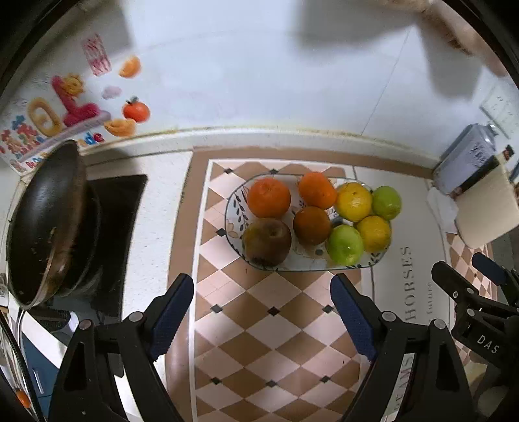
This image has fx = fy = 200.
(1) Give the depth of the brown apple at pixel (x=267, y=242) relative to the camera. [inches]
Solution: 9.5
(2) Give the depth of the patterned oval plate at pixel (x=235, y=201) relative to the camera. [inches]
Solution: 12.2
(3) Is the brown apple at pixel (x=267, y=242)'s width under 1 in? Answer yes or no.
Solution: no
